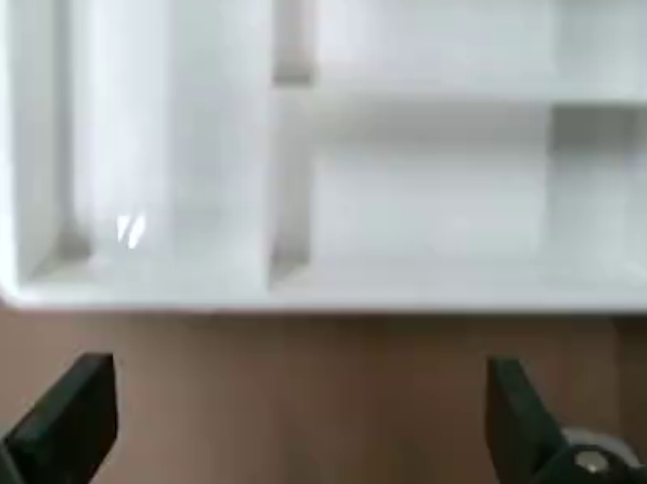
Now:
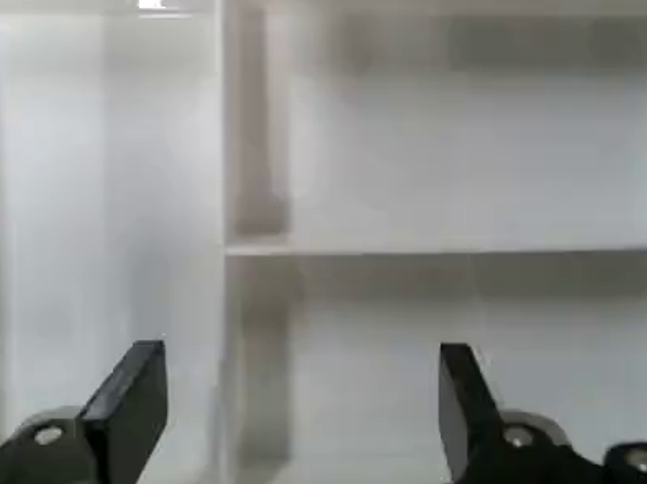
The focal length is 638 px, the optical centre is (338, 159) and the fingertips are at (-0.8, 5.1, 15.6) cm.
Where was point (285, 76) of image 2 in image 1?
out of view
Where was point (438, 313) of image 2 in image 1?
[428, 154]
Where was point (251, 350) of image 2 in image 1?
[285, 172]
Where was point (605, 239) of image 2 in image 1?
[557, 96]
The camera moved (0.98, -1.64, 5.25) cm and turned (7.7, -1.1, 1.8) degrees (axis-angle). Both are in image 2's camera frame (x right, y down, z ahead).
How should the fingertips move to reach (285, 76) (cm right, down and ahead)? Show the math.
Match in image 1: out of view, so can't triangulate
Depth by eye ≈ 18.5 cm
Right of the camera = (x − centre x) × depth / focal length = (285 − 338) × 18.5 / 638 = -1.5 cm
Down from the camera = (y − centre y) × depth / focal length = (76 − 159) × 18.5 / 638 = -2.4 cm
Offset = (right, down, depth) − fingertips = (-1.5, -2.4, 18.5) − (-0.8, 5.1, 15.6) = (-0.7, -7.5, 2.9) cm
Between the fingers? no
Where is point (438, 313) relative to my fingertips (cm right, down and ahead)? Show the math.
Match in image 1: (428, 154)
Lens distortion: small
Without the rotation = (428, 154) rotated by (-7.7, 1.1, -1.8) degrees = (442, 237)
Disparity in y = 237 − 313 = -76 px
Pixels from centre = 237 − 159 = 78 px
Depth = (focal length × move down − pixels from centre × move ahead) / disparity = (638 × (-1.64) − 78 × 5.25) / (-76) = (-1046.32 − 409.5) / (-76) = -1455.82 / (-76) = 19.2 cm
Right of the camera = (x − centre x) × depth / focal length = (438 − 338) × 19.2 / 638 = 3.0 cm
Down from the camera = (y − centre y) × depth / focal length = (313 − 159) × 19.2 / 638 = 4.6 cm
Offset = (right, down, depth) − fingertips = (3.0, 4.6, 19.2) − (-0.8, 5.1, 15.6) = (3.8, -0.5, 3.6) cm
Between the fingers? no
